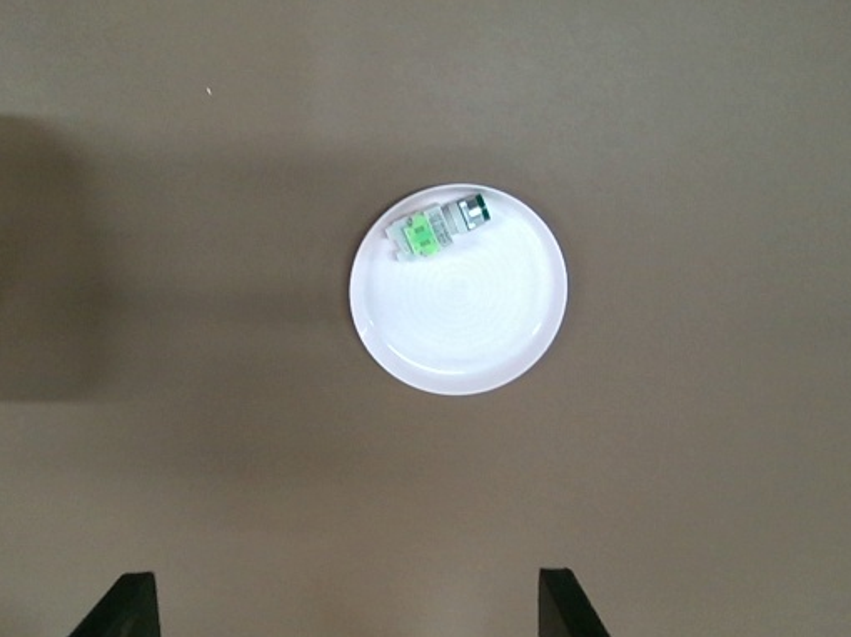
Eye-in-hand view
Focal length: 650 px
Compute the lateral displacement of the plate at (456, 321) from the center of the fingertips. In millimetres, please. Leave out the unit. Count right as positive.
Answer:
+73
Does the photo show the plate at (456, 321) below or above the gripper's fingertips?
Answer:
above
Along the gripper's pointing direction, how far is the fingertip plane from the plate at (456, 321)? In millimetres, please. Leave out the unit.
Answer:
416
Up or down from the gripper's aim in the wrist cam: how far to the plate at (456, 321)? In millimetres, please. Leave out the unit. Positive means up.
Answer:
+36
